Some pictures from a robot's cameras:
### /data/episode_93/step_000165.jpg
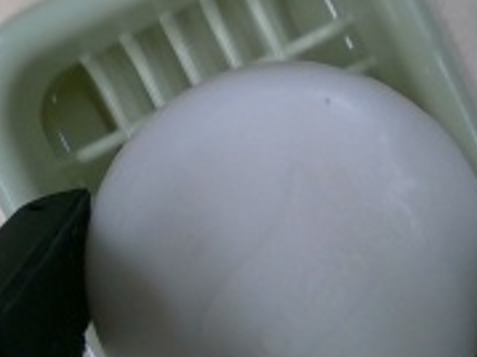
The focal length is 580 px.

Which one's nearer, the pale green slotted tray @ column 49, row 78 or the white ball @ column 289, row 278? The white ball.
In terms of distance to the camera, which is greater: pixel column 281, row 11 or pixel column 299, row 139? Pixel column 281, row 11.
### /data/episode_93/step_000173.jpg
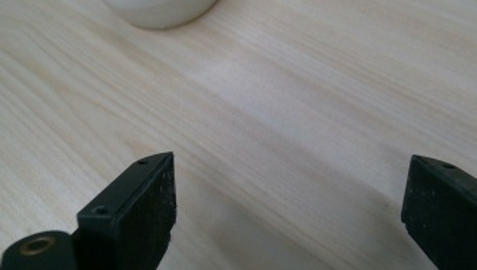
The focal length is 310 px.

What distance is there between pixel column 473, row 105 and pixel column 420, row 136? 26 millimetres.
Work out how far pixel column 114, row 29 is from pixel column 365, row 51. 123 millimetres.
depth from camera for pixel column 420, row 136 117 millimetres.
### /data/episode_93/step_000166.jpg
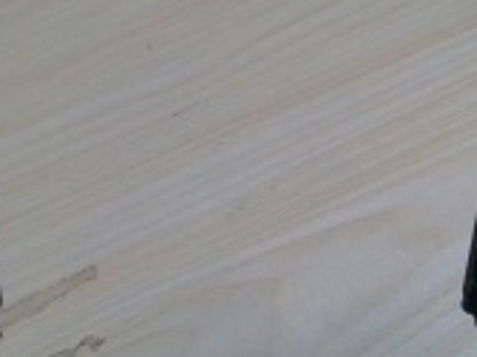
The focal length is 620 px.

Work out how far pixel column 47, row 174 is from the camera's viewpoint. 248 millimetres.
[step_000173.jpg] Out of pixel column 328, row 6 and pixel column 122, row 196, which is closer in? Pixel column 122, row 196.
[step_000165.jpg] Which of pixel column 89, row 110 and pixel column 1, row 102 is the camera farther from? Pixel column 89, row 110.
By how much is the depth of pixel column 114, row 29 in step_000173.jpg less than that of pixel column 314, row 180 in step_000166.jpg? 64 millimetres.
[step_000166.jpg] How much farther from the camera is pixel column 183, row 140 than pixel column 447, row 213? 40 millimetres.
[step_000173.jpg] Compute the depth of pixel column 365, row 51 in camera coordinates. 134 millimetres.
